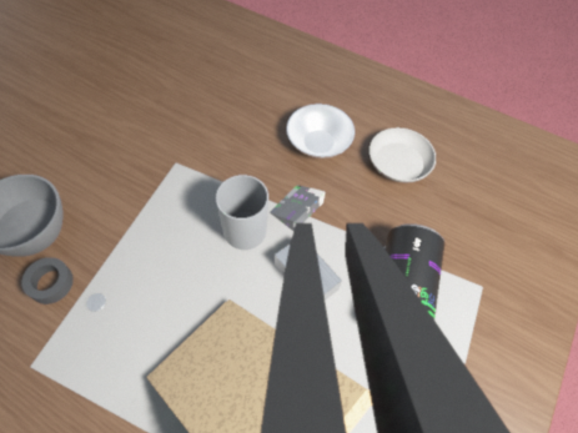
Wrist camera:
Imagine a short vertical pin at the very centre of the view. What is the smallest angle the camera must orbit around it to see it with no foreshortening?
Roughly 61°.
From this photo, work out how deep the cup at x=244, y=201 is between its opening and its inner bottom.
Roughly 0.080 meters.
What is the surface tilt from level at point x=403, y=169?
Roughly 0°.
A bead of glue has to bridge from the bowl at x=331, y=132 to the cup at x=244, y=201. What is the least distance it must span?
Roughly 0.102 meters.
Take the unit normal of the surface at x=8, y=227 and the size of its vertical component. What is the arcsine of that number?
Roughly 90°.
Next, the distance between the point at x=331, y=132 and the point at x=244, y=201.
Roughly 0.183 meters.
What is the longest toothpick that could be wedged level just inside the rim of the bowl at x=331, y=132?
Roughly 0.090 meters.
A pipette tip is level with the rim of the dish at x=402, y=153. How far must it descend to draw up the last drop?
Roughly 0.018 meters.
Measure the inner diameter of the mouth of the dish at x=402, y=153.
Roughly 0.088 meters.
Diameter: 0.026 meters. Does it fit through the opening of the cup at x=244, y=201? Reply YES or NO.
YES.
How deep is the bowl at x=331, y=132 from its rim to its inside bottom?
Roughly 0.027 meters.
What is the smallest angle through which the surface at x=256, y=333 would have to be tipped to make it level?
Roughly 37°.
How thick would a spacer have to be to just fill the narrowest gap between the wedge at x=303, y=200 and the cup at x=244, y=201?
Roughly 0.013 meters.
